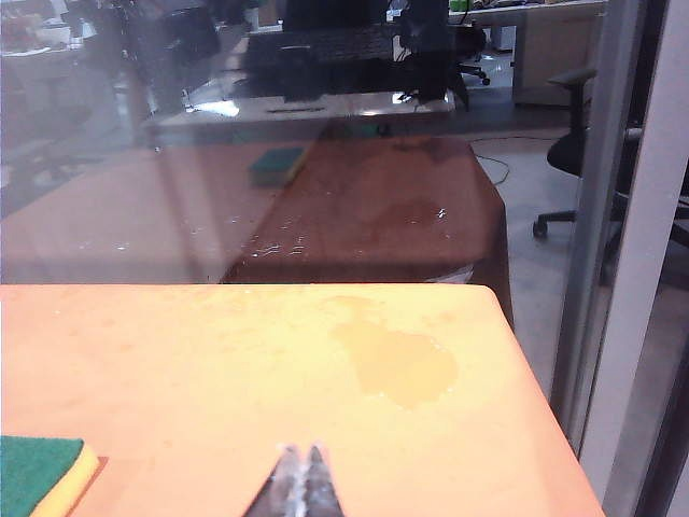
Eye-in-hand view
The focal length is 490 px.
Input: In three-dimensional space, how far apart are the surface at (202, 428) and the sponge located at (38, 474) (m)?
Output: They're about 0.103 m apart.
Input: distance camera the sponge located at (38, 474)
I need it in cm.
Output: Roughly 30.1 cm from the viewpoint.
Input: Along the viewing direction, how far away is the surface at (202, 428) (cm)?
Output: The surface at (202, 428) sits about 35.8 cm away.
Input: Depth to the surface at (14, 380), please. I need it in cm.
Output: The depth is 41.9 cm.
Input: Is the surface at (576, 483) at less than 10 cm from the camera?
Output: no
